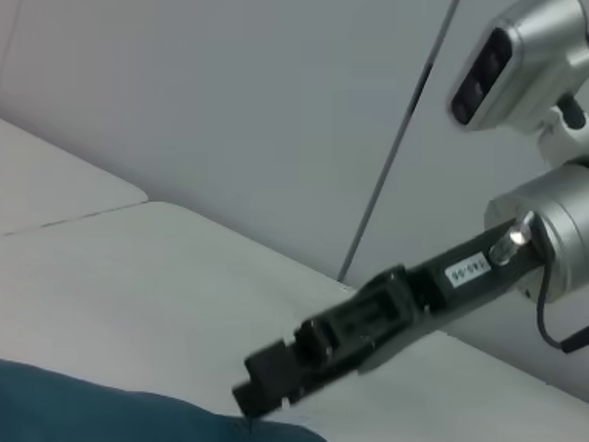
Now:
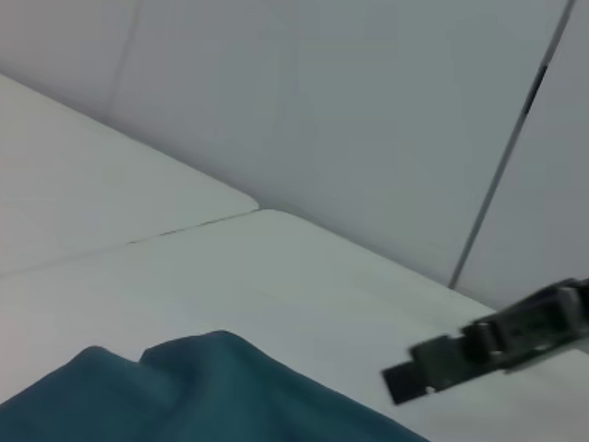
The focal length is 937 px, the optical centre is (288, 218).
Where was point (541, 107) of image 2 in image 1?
[428, 101]
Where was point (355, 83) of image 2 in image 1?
[245, 74]
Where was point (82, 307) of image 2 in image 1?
out of view
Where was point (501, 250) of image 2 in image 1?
[389, 242]
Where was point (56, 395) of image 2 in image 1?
out of view
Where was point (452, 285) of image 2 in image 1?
[341, 278]
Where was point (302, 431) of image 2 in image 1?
[173, 430]
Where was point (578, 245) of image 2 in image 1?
[463, 238]
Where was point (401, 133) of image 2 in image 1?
[291, 125]
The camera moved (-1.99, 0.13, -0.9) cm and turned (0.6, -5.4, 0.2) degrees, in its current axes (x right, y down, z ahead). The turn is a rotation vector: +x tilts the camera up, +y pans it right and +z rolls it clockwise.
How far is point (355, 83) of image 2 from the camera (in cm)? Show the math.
Match in image 1: (245, 74)
Lens distortion: small
Corrected for the turn = (245, 74) rotated by (-0.6, 5.4, -0.2) degrees = (333, 84)
Parallax in x = 333 - 355 = -22 px
Pixels from centre = 333 - 288 = 45 px
Depth = (focal length * move right - pixels from centre * move ahead) / parallax = (937 * (-1.99) - 45 * (-0.9)) / (-22) = (-1864.63 - (-40.5)) / (-22) = -1824.13 / (-22) = 82.9 cm
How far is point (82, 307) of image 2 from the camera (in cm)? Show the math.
Match in image 1: out of view, so can't triangulate
Depth: about 55.1 cm
